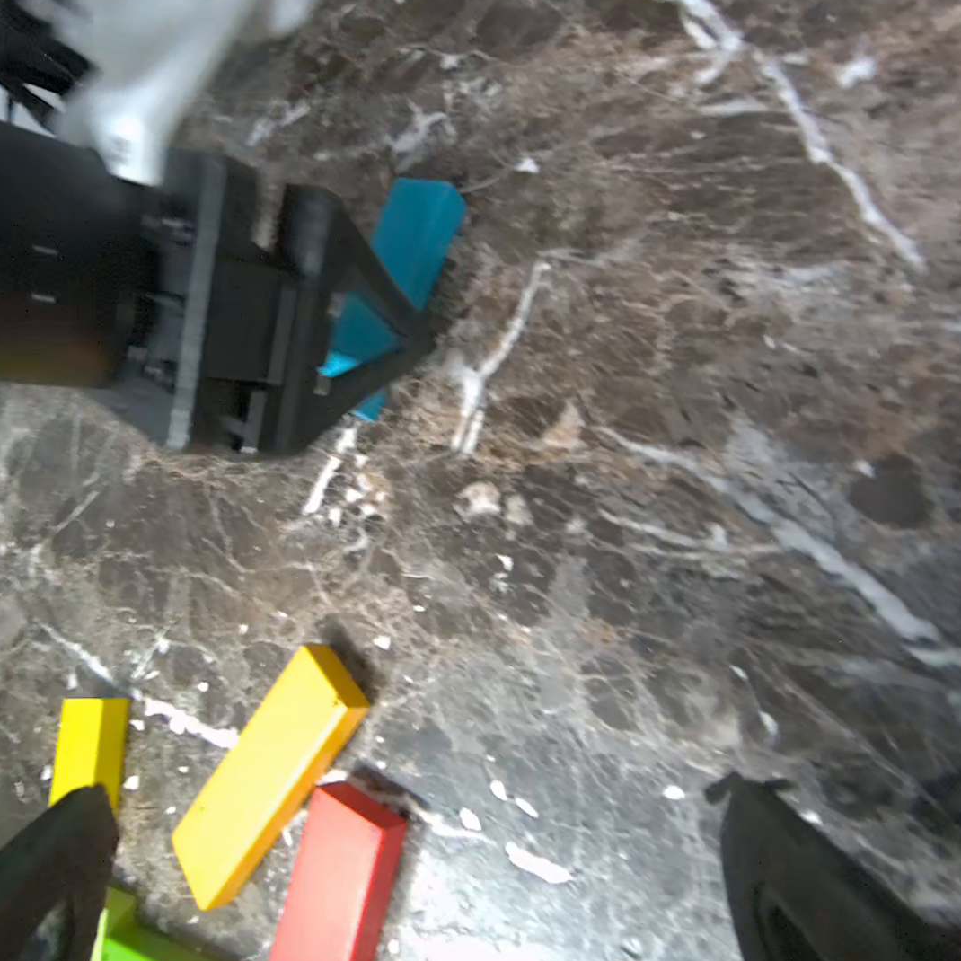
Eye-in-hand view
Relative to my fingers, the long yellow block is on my left.
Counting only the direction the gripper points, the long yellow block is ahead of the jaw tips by 3.2 in.
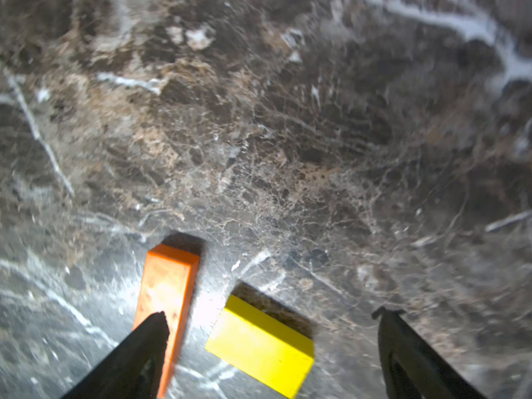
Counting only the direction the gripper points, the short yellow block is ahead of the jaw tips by 1.2 in.
